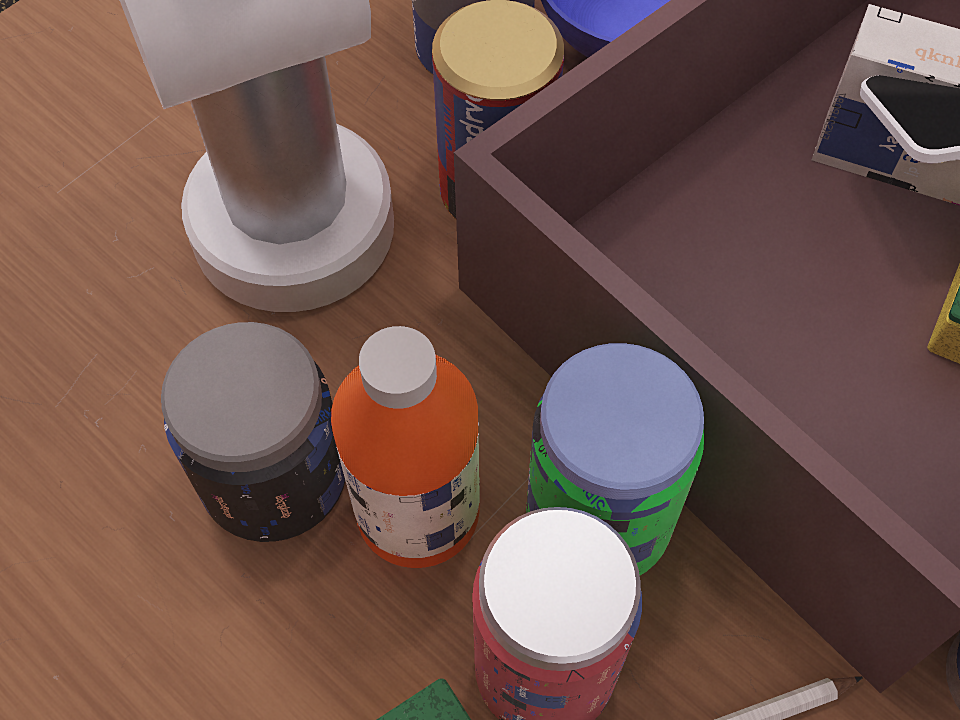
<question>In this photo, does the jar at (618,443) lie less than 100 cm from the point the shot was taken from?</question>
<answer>yes</answer>
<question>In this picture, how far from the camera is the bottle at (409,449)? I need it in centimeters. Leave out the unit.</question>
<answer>48.1</answer>
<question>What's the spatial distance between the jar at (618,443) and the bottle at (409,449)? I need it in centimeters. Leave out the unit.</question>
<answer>8.5</answer>
